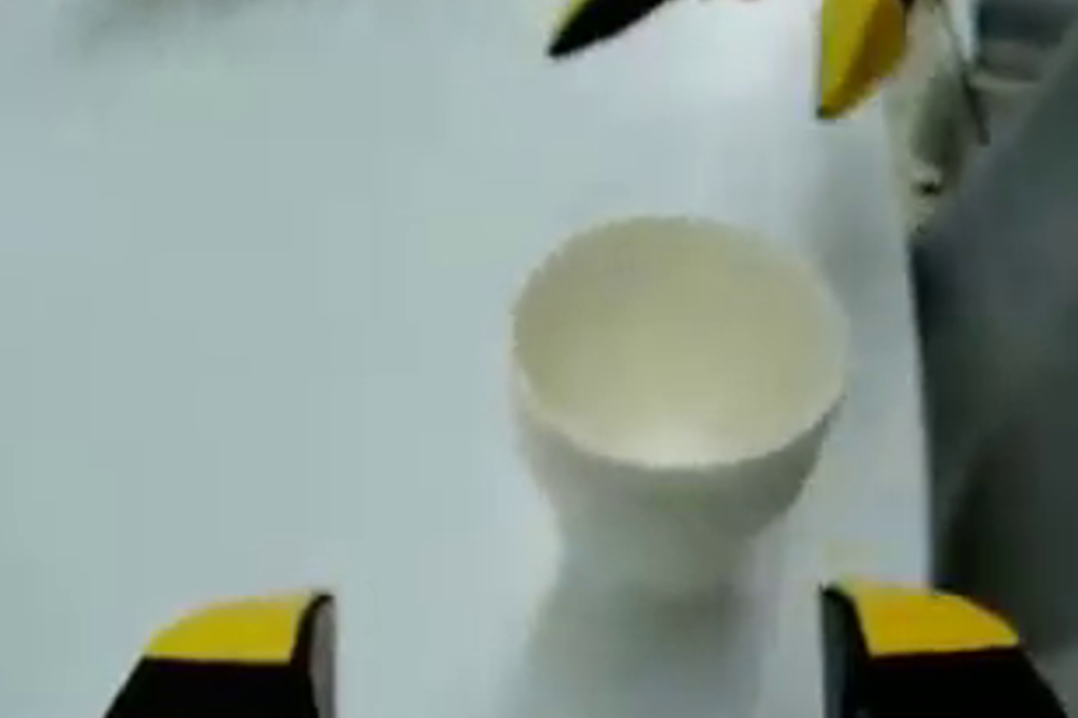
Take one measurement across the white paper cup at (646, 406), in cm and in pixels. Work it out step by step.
Real size ~ 6.4 cm
Edges: (519, 406), (834, 406)
Apparent size = 834 - 519 = 315 px
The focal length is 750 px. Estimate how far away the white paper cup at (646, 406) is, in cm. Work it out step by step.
Depth = focal length * real size / apparent size = 750 * 6.4 / 315 = 15.2 cm
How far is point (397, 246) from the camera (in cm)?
36.0
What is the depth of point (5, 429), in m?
0.278
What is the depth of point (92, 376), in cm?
30.1
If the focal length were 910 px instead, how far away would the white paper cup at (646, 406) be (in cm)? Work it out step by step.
Depth = focal length * real size / apparent size = 910 * 6.4 / 315 = 18.5 cm
